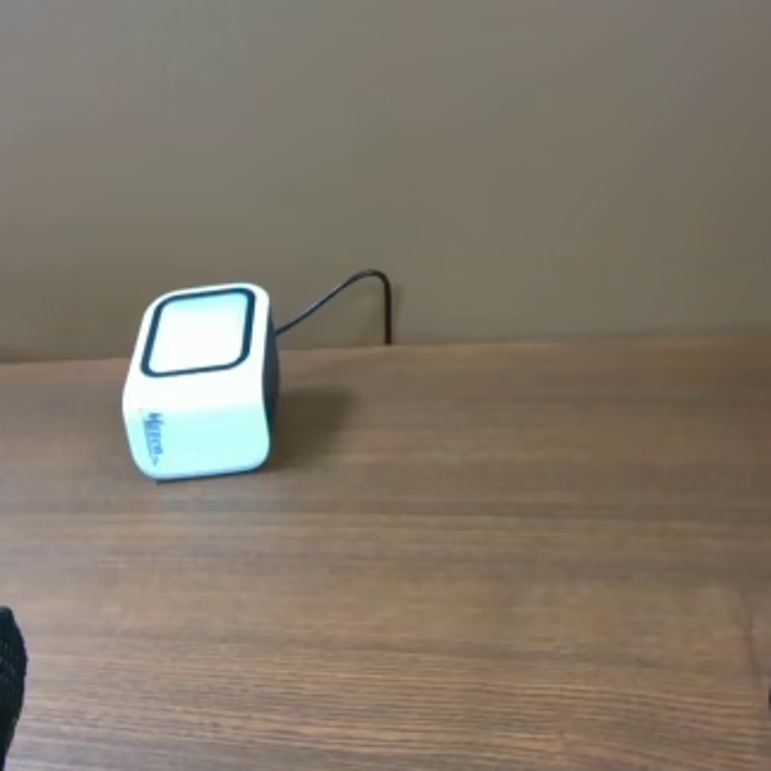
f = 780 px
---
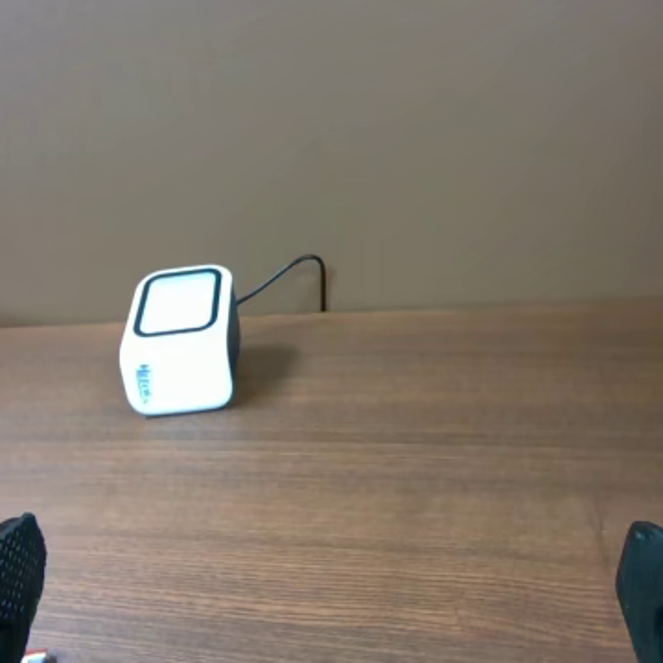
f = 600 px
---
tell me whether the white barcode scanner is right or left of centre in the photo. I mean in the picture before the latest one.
left
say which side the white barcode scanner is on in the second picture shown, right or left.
left
